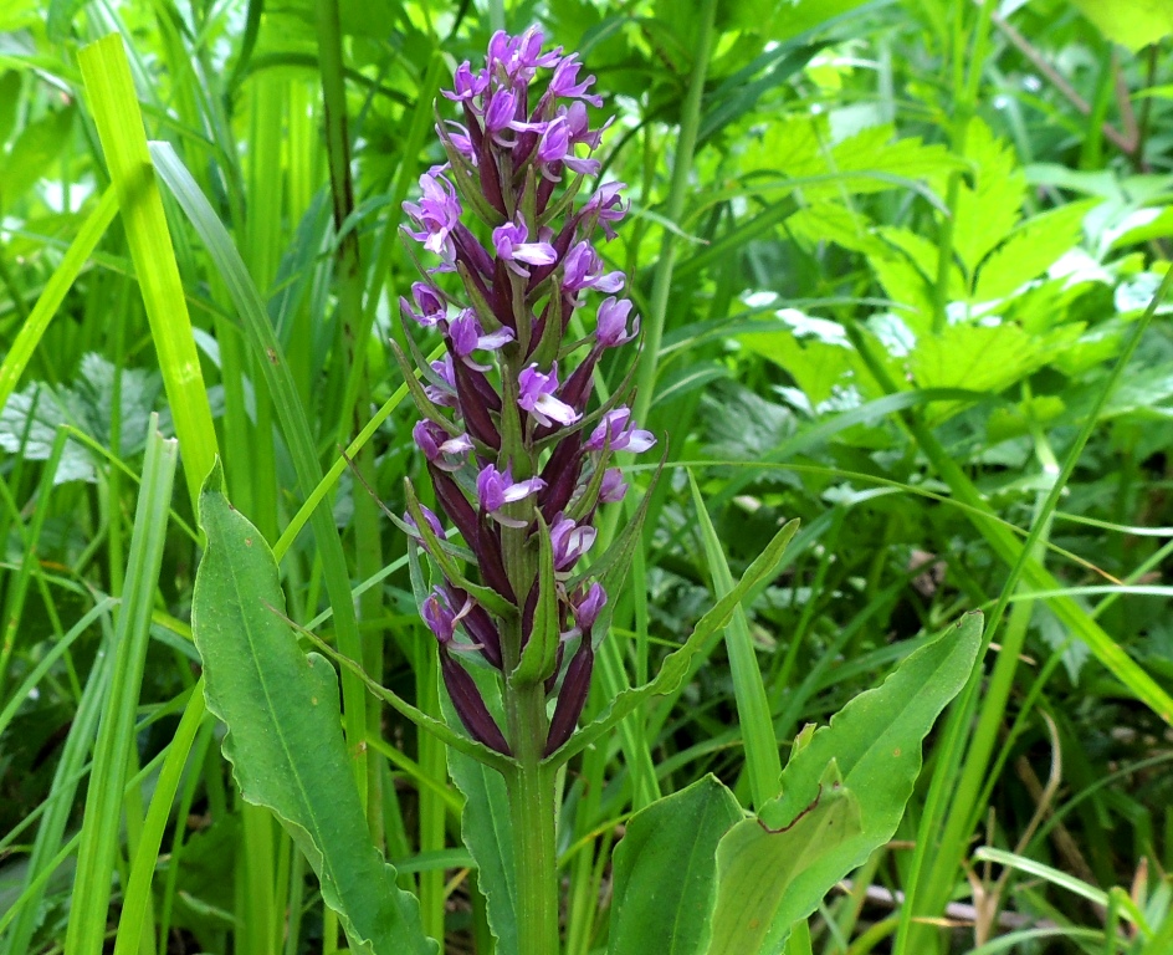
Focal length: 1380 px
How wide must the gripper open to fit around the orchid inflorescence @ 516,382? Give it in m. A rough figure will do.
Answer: 0.03 meters or so.
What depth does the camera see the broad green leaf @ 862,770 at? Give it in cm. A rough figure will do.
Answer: Around 21 centimeters.
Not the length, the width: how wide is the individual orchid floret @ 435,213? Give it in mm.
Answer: Close to 8 millimeters.
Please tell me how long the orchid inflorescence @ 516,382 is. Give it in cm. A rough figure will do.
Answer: It's about 11 centimeters long.
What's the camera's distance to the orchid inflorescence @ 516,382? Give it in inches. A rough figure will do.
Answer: Looks like 8 inches.
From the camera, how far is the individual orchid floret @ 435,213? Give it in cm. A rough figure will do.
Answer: It's roughly 20 centimeters from the lens.
